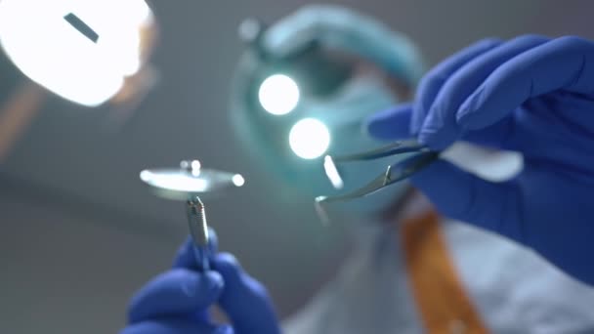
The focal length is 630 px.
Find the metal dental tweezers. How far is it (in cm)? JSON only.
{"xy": [390, 171], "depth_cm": 28.1}
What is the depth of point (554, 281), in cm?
38.2
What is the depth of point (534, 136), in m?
0.32
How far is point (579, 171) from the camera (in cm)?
31.5
